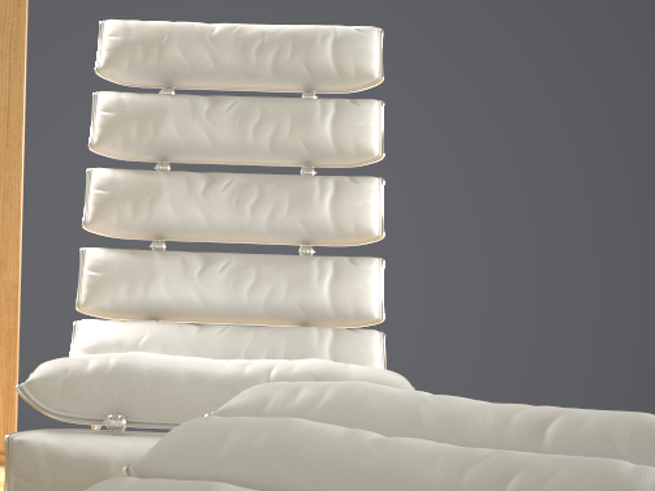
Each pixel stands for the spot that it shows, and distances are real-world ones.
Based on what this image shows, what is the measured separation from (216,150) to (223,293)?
29cm

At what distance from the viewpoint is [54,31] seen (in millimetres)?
2545

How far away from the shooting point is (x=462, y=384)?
282 cm

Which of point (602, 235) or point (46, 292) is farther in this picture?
point (602, 235)

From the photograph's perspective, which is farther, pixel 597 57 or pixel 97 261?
pixel 597 57

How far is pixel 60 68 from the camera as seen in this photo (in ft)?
8.37

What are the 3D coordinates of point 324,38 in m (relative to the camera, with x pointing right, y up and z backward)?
(-0.01, 0.40, -2.26)

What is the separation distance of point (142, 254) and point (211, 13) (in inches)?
30.0

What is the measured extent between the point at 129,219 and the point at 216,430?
112 centimetres

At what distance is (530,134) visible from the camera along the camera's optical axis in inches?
111

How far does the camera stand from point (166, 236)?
218 centimetres

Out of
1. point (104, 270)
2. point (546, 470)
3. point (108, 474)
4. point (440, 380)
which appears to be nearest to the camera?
point (546, 470)

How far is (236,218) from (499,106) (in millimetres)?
922

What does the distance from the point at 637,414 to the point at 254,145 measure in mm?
1217

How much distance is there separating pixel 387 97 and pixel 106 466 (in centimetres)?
148

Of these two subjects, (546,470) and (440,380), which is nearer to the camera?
(546,470)

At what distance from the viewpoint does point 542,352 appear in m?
2.86

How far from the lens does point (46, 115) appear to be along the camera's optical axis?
2.55 m

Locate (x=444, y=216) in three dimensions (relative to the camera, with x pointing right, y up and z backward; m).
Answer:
(0.28, 0.07, -2.79)

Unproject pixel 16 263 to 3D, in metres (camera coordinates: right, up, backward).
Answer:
(-0.70, -0.04, -2.53)

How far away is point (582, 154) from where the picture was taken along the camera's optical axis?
286cm

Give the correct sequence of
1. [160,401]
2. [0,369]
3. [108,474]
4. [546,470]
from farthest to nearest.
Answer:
[0,369]
[160,401]
[108,474]
[546,470]

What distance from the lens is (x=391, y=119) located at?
2742 mm
